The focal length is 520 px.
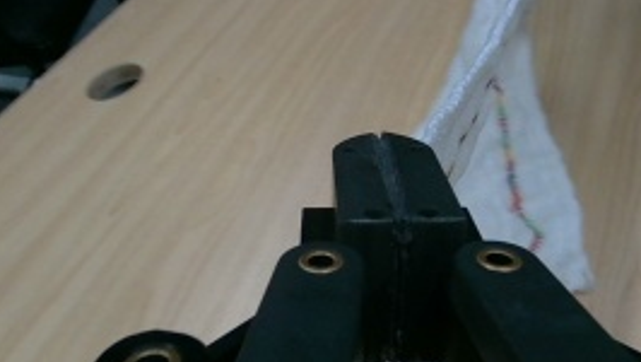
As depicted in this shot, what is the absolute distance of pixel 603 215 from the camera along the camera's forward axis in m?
0.26

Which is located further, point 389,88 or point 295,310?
point 389,88

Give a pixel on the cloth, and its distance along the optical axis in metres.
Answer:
[507,107], 0.309 metres

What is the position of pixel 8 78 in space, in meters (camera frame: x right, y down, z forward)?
(-0.976, -0.321, 1.681)

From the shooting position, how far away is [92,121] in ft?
1.36

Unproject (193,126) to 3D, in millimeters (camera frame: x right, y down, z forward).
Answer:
(-91, -39, 382)

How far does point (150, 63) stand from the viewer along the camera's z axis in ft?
1.49

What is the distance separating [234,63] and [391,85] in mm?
136

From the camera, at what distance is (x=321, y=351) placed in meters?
0.06

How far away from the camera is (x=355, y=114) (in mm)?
351

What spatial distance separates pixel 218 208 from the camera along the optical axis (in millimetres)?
320

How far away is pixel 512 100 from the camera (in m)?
0.31

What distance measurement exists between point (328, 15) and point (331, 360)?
42.1 centimetres

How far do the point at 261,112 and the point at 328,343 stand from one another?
1.068ft

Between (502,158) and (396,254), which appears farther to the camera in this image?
(502,158)

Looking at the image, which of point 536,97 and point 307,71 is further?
point 307,71

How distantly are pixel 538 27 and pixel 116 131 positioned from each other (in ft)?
1.05

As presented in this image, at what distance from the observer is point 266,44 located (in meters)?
0.44
